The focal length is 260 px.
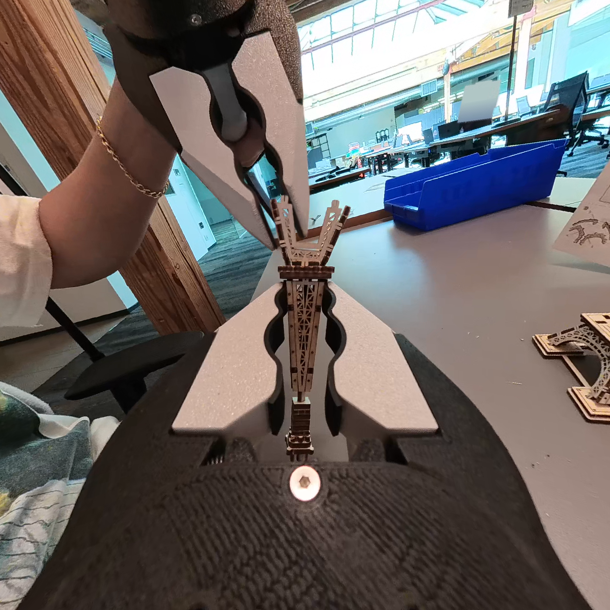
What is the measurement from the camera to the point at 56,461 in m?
0.236

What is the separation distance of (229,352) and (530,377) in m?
0.233

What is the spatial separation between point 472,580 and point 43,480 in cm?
32.1

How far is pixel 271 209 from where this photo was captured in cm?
12.9

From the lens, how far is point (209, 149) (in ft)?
0.420

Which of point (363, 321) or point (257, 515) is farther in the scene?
point (363, 321)

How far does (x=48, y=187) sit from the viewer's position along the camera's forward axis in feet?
7.997

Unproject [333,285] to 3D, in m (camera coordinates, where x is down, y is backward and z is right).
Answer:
(-0.009, -0.124, 0.014)

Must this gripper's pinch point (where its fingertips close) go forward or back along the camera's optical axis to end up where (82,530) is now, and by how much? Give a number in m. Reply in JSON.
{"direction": "back", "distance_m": 0.106}

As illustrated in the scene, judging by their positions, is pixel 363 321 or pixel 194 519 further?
pixel 363 321

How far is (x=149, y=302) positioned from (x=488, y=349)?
0.932 metres

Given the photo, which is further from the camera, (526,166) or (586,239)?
(526,166)

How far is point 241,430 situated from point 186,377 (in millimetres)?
24

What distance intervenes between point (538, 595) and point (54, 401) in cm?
261.1

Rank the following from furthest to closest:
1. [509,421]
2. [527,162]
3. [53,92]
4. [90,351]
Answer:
[90,351] → [53,92] → [527,162] → [509,421]

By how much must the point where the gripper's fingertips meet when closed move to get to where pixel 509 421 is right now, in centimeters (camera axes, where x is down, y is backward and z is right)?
(9.4, -2.2, 14.0)

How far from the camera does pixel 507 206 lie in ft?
1.763

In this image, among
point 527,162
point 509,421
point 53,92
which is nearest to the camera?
point 509,421

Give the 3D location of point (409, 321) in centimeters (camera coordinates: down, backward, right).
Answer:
(1.9, -29.8, 12.2)

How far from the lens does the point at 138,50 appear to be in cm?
12.8

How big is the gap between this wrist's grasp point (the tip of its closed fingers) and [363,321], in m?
0.061

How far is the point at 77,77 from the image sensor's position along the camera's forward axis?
2.010 ft

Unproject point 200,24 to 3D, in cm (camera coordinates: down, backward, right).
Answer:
(-13.7, -12.5, -5.1)

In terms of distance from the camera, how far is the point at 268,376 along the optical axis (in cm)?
7.6

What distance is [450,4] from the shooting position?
14.847 ft

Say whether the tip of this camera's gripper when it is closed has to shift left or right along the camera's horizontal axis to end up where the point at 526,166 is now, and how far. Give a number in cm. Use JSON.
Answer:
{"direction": "right", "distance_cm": 43.0}
